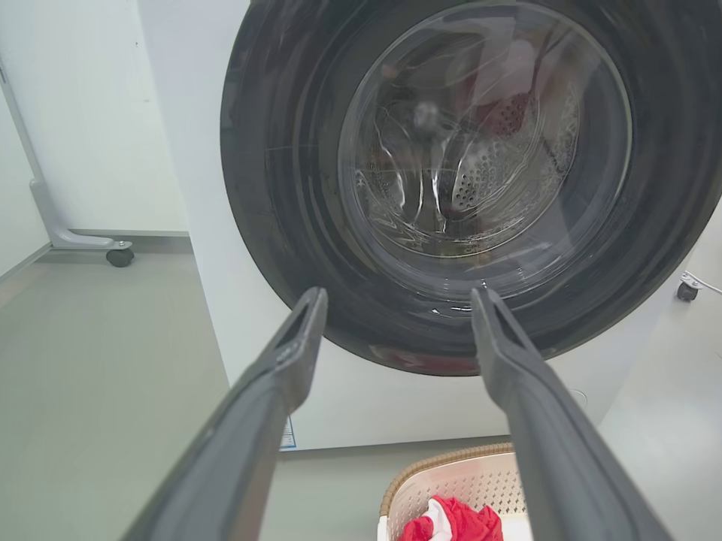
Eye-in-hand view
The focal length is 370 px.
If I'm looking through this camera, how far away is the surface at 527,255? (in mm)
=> I'd say 438 millimeters.
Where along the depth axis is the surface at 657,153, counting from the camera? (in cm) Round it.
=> That's 33 centimeters.
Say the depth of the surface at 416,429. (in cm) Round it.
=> It's about 58 centimeters away.
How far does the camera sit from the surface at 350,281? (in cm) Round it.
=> It's 42 centimeters away.
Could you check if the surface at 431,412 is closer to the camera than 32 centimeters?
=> no
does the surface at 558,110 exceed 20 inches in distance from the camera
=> no
